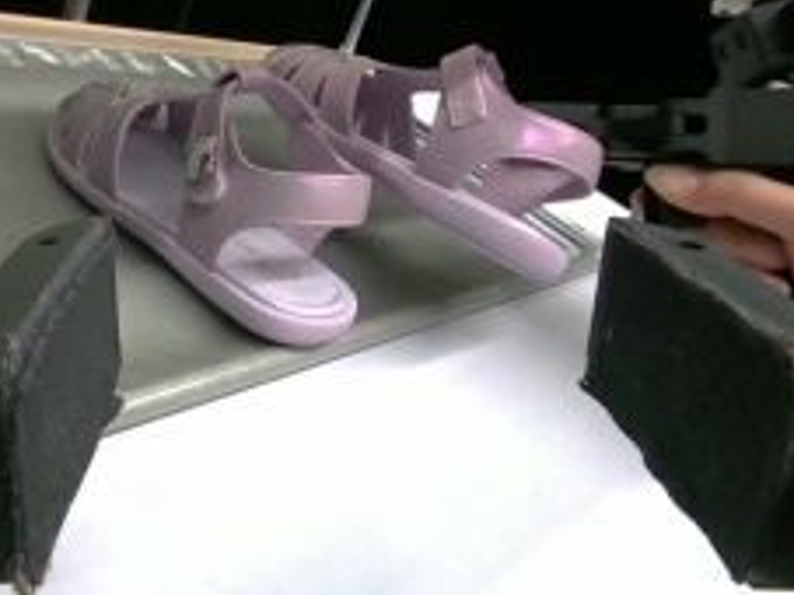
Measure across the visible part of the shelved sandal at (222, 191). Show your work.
Actual size ≈ 8.2 cm
Opposite edges: (169, 258), (299, 98)
Apparent size = √((299 − 169)² + (258 − 98)²) = 206 px
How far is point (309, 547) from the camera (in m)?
0.21
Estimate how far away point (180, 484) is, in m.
0.21
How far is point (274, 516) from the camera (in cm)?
21.5
